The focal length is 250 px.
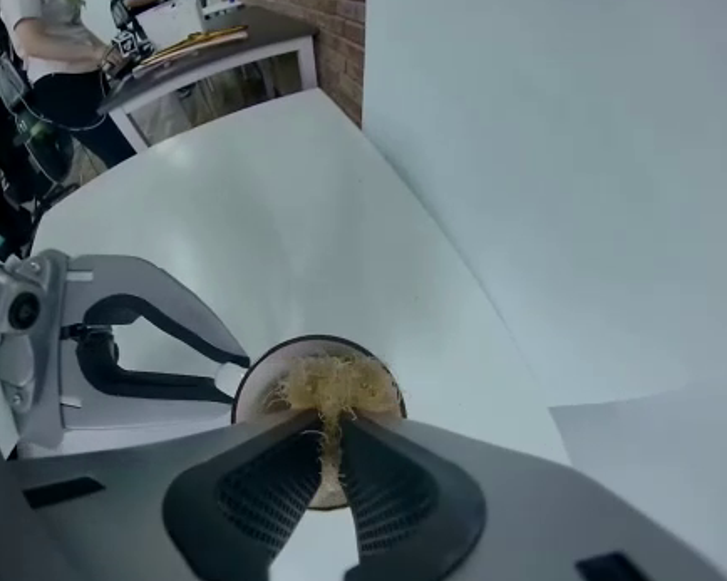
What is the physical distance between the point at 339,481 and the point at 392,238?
0.210 meters

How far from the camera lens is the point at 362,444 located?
9.1cm

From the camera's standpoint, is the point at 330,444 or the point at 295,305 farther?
the point at 295,305

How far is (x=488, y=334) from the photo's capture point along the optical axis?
0.221 m

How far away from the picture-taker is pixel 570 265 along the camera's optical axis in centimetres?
14.2

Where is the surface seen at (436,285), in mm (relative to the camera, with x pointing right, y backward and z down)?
(69, -237, -5)

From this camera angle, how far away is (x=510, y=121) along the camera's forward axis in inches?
5.47

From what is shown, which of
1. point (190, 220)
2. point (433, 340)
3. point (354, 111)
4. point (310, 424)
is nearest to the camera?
point (310, 424)

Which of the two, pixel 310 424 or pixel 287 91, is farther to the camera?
pixel 287 91

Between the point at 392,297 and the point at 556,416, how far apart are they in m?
0.189

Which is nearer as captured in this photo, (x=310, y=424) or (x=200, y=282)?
(x=310, y=424)

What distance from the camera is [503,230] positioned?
0.189m

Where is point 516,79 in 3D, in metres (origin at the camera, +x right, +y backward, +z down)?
(0.098, -0.118, -0.127)

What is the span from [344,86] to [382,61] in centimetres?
61.6

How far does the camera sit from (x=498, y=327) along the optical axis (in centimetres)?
22.4

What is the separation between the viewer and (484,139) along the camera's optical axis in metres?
0.166

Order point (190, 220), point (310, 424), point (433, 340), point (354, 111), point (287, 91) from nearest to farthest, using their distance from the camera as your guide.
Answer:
point (310, 424)
point (433, 340)
point (190, 220)
point (354, 111)
point (287, 91)

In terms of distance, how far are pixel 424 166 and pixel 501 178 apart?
0.324ft

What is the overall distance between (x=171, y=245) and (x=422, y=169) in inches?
11.52

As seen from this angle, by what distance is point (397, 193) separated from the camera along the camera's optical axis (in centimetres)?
27.7

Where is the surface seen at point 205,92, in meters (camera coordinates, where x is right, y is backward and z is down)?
(-1.343, -1.611, -1.743)

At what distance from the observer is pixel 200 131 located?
32.3cm

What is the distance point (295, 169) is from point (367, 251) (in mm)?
147
